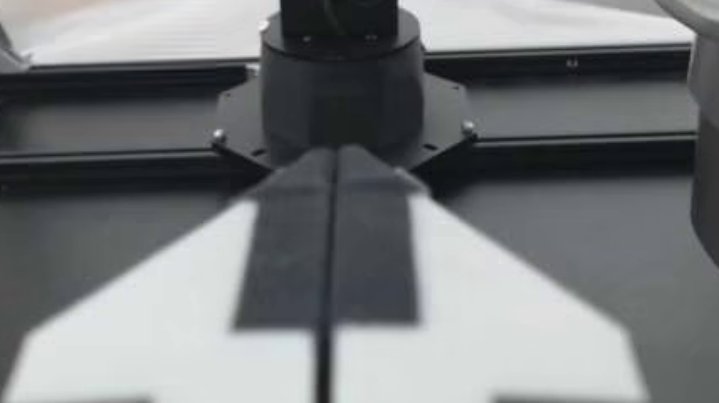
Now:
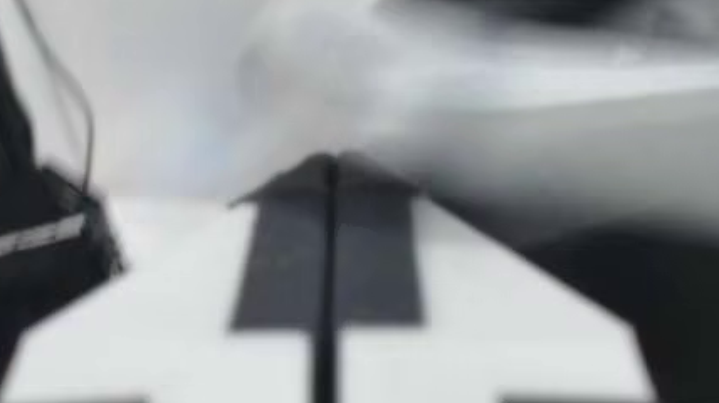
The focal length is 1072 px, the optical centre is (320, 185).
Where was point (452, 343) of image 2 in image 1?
on the gripper
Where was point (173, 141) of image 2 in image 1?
out of view
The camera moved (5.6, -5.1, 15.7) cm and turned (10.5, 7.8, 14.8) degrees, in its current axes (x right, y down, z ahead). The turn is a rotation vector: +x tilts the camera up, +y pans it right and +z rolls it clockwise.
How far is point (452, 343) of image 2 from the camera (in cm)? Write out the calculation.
In image 1: it moves with the camera, so can't triangulate
Depth by eye ≈ 7.2 cm
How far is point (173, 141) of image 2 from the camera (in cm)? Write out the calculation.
In image 1: out of view, so can't triangulate
Depth by eye ≈ 93.3 cm
